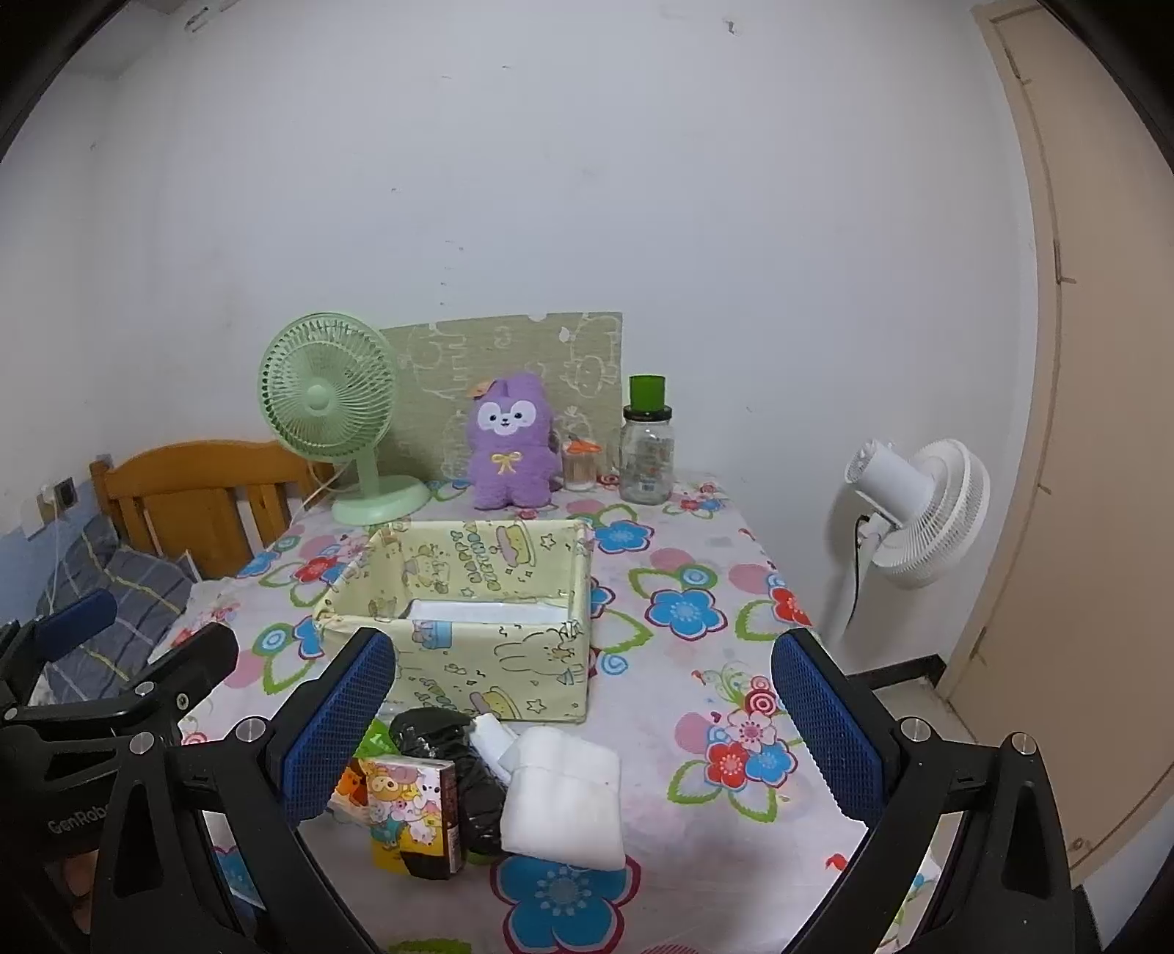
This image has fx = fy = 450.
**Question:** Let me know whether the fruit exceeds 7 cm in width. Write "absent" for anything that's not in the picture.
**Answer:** absent

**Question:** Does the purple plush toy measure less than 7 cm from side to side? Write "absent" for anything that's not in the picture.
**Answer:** no

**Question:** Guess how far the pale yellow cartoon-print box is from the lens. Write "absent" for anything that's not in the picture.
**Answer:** The z-distance from the camera to the pale yellow cartoon-print box is 27.4 cm.

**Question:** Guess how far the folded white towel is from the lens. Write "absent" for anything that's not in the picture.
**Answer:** Looking through the camera, the folded white towel is about 21.9 cm away.

